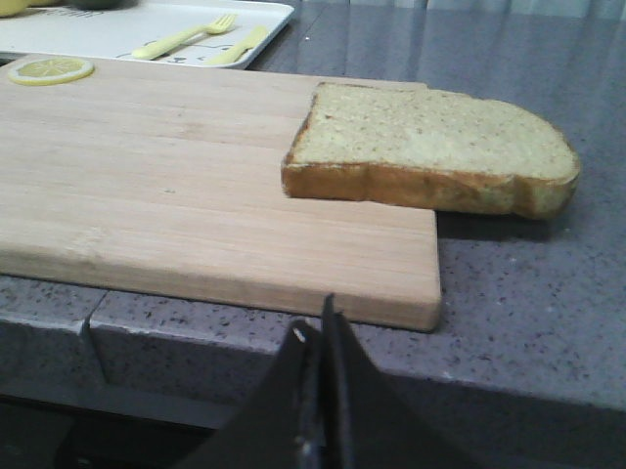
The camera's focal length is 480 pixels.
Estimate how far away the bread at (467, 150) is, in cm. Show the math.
Actual size ~ 13.9 cm
Edge pixels: (296, 135), (578, 161)
Size in pixels = sqrt((578 - 296)**2 + (161 - 135)**2) = 283 px
Depth = focal length * actual size / size in pixels = 480 * 13.9 / 283 = 23.6 cm
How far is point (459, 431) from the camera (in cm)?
17.6
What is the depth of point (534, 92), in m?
0.409
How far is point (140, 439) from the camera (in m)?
0.205
